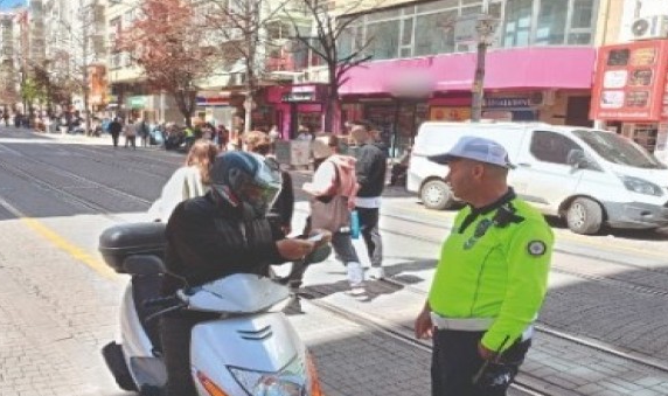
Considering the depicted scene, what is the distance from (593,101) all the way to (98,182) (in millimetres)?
14369

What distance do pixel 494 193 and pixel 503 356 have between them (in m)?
0.65

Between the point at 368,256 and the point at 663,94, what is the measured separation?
1413 centimetres

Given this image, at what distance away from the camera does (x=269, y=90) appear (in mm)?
32954

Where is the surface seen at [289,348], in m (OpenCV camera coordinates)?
(-0.19, 0.63, 2.59)

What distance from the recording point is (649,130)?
729 inches

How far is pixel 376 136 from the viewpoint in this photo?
800 centimetres

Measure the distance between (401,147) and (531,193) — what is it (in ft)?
50.1

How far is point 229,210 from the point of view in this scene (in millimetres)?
2566

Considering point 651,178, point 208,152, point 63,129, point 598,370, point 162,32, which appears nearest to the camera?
point 598,370

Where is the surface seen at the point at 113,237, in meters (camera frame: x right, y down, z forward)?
(-1.33, 0.24, 3.80)

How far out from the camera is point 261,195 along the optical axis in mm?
2542

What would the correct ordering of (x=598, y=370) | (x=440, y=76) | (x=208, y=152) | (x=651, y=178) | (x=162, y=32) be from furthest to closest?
(x=162, y=32) → (x=440, y=76) → (x=651, y=178) → (x=208, y=152) → (x=598, y=370)

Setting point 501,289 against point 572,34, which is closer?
point 501,289

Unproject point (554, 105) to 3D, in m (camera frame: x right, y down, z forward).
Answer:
(7.33, -3.06, 20.87)

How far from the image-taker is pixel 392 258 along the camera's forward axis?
8.32 metres

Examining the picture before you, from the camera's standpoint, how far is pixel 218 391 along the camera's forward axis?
2.50m

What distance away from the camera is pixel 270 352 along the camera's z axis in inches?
98.7

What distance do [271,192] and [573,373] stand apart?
3.15 meters

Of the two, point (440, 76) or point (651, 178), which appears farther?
point (440, 76)

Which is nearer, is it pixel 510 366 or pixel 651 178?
pixel 510 366

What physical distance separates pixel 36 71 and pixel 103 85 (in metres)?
6.67

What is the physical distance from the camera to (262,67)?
31501mm
